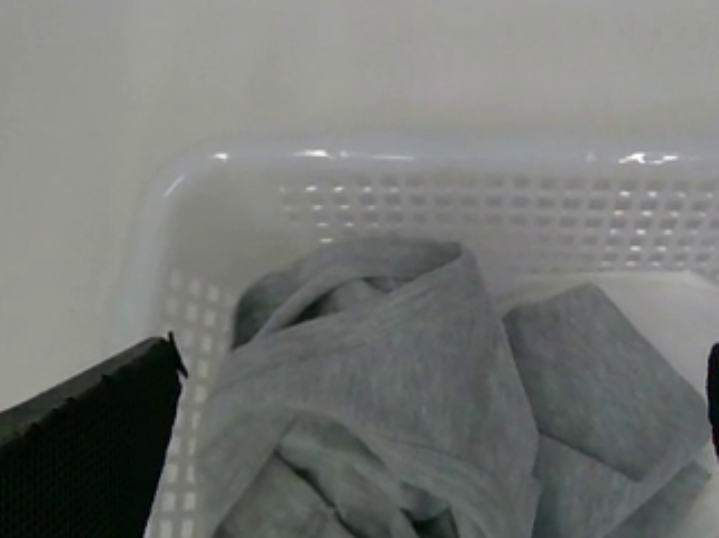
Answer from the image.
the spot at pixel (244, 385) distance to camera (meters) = 0.312
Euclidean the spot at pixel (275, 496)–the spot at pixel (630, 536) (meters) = 0.137
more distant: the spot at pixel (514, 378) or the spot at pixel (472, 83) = spot at pixel (472, 83)
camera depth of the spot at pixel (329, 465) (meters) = 0.321
